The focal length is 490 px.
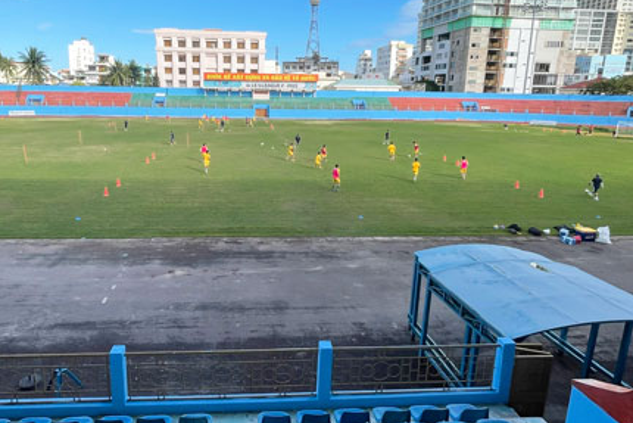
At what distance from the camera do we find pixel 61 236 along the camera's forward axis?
17618 mm

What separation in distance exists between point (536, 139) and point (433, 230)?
45451 mm

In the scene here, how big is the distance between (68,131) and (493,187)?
46.1 metres

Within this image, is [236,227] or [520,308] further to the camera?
[236,227]

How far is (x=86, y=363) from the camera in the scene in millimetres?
9739

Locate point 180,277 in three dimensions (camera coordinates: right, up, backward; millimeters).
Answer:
(-4197, -2031, -14513)

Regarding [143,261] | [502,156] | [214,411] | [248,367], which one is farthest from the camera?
[502,156]

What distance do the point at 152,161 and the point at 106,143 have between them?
40.2 feet

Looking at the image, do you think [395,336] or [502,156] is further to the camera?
[502,156]

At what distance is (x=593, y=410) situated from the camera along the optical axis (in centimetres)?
775

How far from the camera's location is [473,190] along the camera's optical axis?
95.1ft

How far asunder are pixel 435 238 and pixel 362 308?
744 cm

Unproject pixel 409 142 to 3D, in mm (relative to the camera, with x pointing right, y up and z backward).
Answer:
(9473, 7182, -51674)

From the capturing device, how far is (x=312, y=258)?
16801 millimetres

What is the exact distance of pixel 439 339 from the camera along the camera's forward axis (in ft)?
38.9

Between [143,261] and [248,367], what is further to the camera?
[143,261]

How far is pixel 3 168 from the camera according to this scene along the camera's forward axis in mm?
30185

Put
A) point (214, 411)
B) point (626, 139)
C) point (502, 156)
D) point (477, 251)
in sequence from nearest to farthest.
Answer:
point (214, 411) < point (477, 251) < point (502, 156) < point (626, 139)

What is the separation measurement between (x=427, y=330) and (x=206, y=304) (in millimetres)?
5656

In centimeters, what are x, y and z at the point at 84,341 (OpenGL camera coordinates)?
(-527, -295, -1053)

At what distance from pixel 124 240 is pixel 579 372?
14.6m

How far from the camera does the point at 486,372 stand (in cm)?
1082

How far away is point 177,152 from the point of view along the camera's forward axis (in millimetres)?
39650
